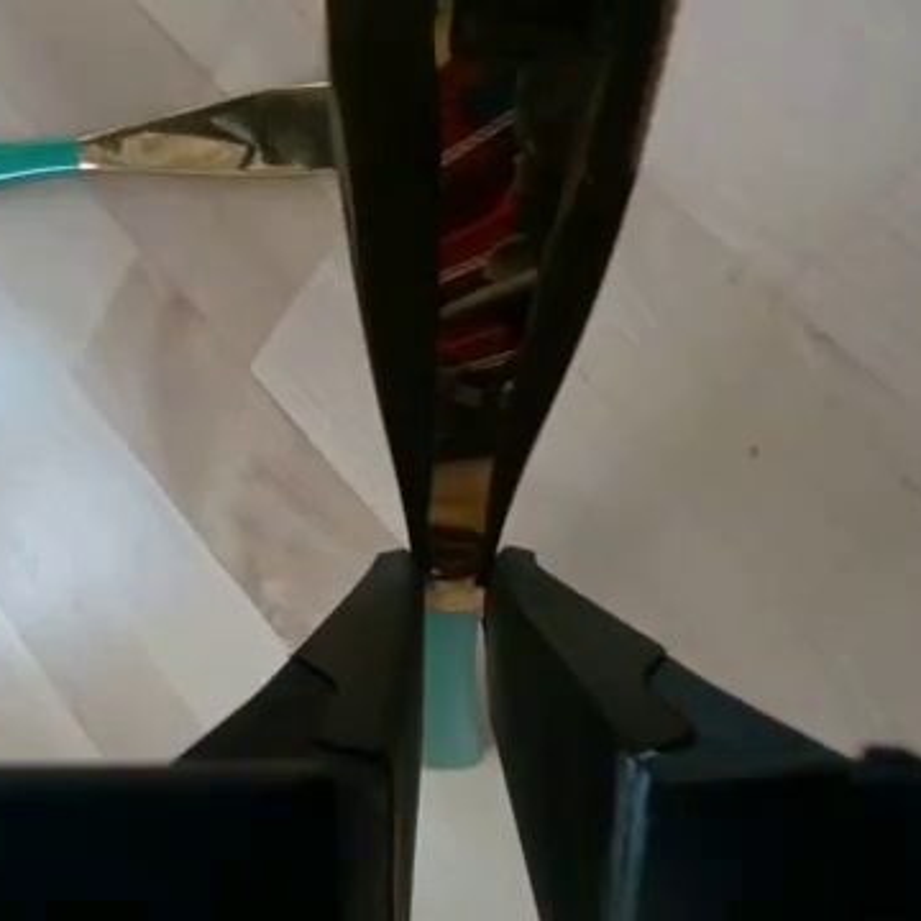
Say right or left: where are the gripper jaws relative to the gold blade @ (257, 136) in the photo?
right
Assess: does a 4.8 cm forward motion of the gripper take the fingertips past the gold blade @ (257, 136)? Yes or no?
no
